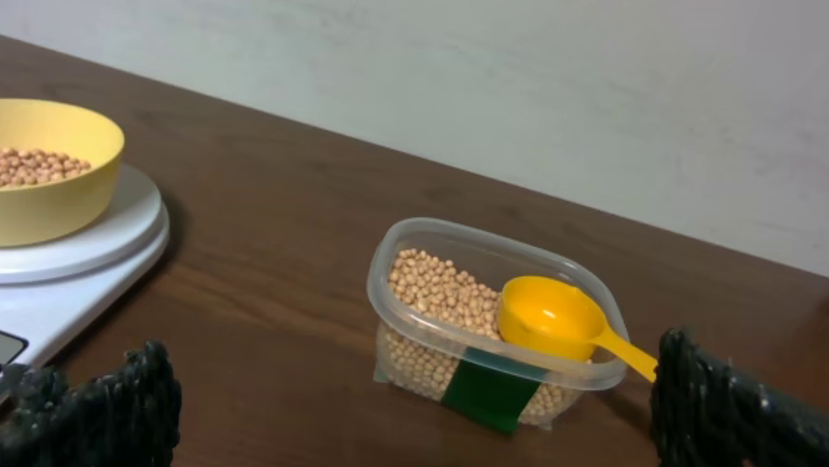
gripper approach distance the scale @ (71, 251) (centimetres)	17.3
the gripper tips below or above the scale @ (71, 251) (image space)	below
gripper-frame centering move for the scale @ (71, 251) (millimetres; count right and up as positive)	(-198, -62)
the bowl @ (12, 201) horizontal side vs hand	left
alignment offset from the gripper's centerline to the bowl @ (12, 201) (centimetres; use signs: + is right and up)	(-20.3, -2.1)
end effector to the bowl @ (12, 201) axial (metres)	0.152
